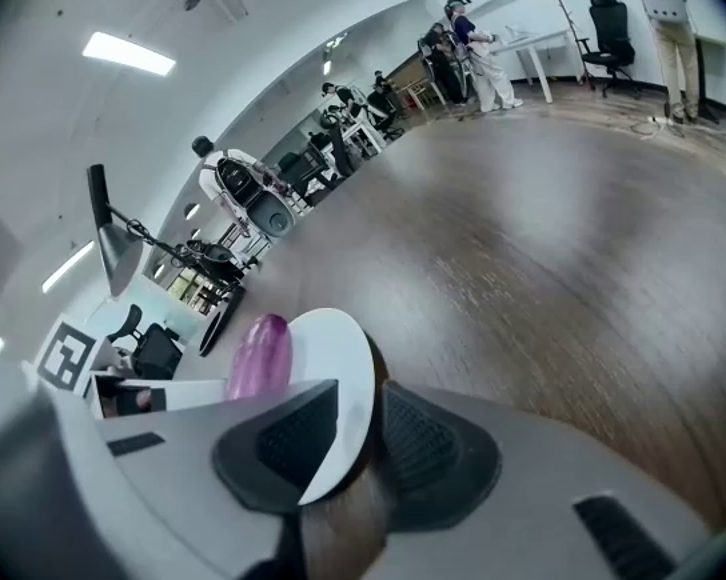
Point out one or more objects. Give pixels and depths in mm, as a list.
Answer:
- eggplant (260,356): 154 mm

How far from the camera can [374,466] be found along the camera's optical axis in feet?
0.291

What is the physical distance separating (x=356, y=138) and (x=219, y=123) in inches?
92.33

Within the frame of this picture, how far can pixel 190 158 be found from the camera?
7.450ft

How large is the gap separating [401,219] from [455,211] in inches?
2.52

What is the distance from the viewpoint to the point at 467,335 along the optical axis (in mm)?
102

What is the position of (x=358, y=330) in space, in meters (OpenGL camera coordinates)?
(-0.003, -0.029, -0.147)

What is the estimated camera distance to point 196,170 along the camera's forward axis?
8.089ft

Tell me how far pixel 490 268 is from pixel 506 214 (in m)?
0.053

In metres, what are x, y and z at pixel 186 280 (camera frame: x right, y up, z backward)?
(-3.801, 0.185, -3.527)

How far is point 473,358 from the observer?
9.4 centimetres

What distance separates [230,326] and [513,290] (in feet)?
1.603

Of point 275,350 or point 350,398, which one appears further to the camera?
point 275,350

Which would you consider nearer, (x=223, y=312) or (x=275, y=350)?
(x=275, y=350)

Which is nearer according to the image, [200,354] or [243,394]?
[243,394]

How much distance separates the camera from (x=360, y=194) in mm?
352

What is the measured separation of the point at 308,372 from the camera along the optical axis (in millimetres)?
155

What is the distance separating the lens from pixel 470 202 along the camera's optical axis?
0.524 feet
